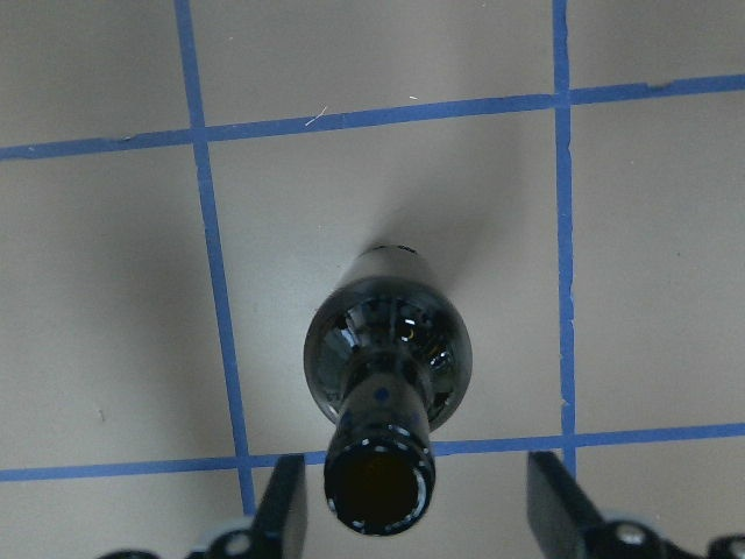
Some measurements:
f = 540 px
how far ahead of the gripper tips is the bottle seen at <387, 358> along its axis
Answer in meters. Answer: 0.040 meters
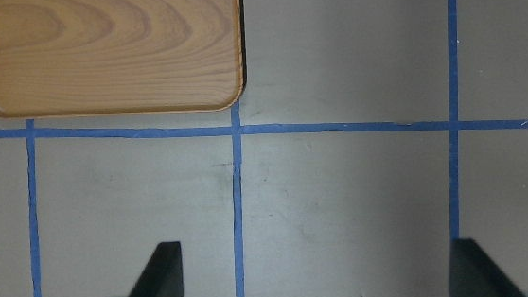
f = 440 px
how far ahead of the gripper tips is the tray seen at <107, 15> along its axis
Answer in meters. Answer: 0.351 meters
